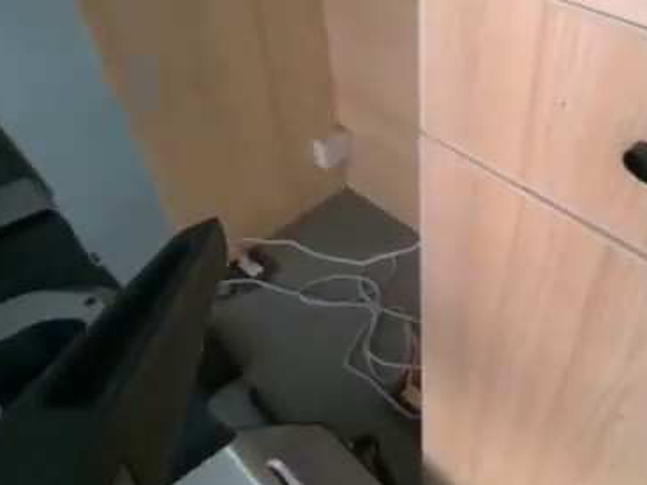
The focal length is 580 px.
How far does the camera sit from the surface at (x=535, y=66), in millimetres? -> It's about 312 millimetres away.
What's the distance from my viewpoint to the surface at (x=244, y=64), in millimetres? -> Somewhere near 1272 millimetres.
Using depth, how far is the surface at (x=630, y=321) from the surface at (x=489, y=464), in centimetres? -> Looks like 48.1 centimetres.
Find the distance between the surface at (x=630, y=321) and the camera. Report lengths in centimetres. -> I'd estimate 38.0 centimetres.
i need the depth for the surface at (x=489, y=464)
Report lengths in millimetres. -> I'd estimate 784 millimetres.
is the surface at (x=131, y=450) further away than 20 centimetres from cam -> No
